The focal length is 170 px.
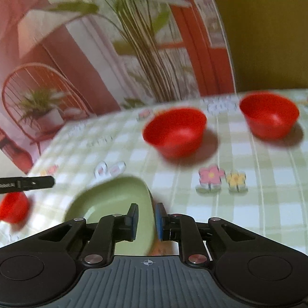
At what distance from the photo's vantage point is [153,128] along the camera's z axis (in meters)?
0.354

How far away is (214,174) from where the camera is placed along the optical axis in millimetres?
273

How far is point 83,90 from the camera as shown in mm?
577

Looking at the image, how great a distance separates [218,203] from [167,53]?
15.83 inches

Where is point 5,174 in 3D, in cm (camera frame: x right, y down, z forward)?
(-106.2, 12.6, 94.2)

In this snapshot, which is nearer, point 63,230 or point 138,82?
point 63,230

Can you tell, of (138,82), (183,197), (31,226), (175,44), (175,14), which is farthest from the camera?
(138,82)

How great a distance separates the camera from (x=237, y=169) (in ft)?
0.863

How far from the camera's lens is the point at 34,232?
0.989ft

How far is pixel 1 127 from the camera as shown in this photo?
686 mm

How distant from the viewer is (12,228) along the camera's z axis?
333mm

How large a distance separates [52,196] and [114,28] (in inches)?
18.49

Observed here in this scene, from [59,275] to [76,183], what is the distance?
363 millimetres

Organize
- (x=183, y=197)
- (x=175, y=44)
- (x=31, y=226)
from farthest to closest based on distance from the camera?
(x=175, y=44) > (x=31, y=226) > (x=183, y=197)

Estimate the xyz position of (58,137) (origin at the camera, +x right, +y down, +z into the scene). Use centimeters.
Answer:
(-36.3, -6.9, 61.4)

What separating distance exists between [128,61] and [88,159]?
0.998ft

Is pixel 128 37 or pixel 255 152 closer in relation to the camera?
pixel 255 152

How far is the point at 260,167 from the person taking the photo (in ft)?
0.812

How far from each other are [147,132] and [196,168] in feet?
0.376

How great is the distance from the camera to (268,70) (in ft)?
1.334

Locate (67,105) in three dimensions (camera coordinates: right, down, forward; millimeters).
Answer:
(-340, -199, 633)

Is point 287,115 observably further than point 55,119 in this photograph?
No

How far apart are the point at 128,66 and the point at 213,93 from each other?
0.263 m
